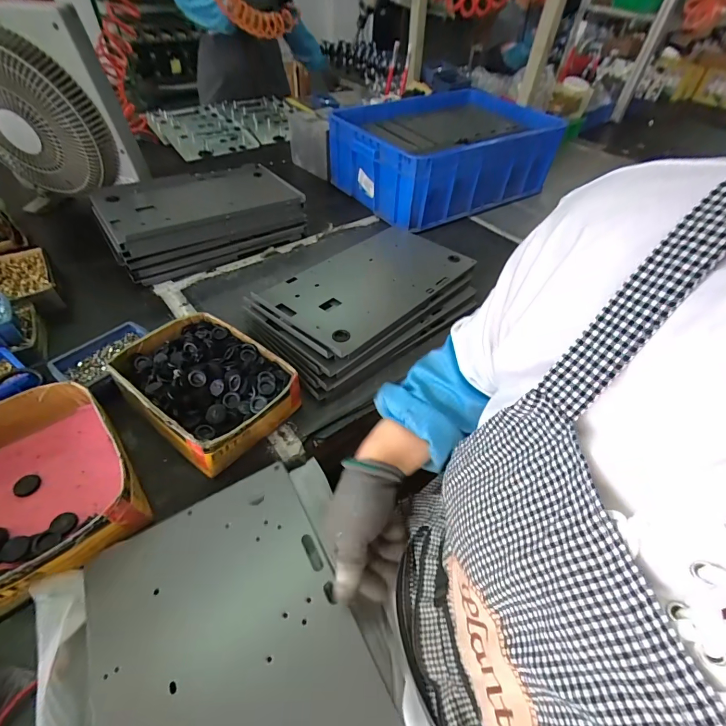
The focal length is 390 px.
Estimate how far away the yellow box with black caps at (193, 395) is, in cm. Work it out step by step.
Edge pixels: (155, 329), (264, 438)
Actual span ≈ 24.3 cm
Span in the image = sqrt((264 - 155)^2 + (438 - 329)^2) = 154 px
Depth = focal length * actual span / span in the image = 390 * 24.3 / 154 = 61.5 cm
